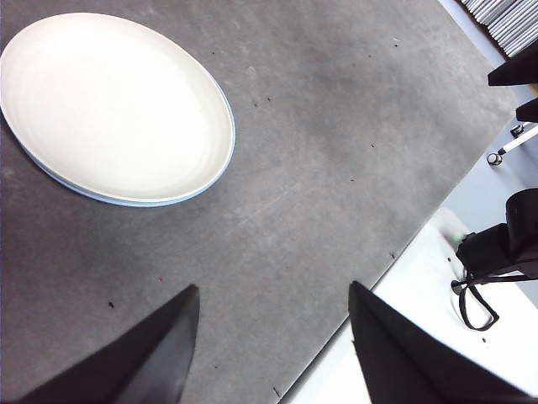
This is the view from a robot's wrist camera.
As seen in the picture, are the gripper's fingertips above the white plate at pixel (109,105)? Nope.
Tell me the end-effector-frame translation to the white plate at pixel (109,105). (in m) 0.161 m to the left, then 0.029 m up, then 0.276 m forward.
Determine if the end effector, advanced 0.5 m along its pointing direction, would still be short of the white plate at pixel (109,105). Nope.
